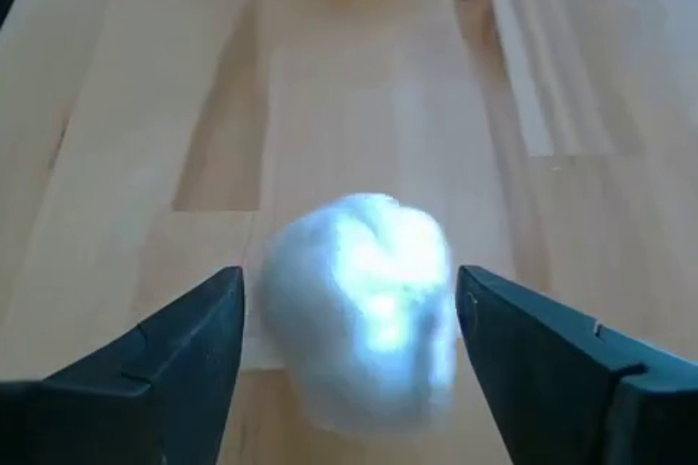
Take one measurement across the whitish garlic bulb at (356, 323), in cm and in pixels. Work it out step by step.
Real size ≈ 5.2 cm
Endpoints: (356, 194), (356, 428)
Apparent size = 428 - 194 = 234 px
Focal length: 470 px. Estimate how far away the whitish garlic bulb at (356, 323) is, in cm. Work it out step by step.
Distance = focal length · real size / apparent size = 470 · 5.2 / 234 = 10.4 cm
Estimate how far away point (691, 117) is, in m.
0.163
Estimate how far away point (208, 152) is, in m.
0.174
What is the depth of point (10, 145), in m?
0.183
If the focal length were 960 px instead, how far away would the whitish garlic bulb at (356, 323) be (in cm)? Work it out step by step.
Distance = focal length · real size / apparent size = 960 · 5.2 / 234 = 21.3 cm
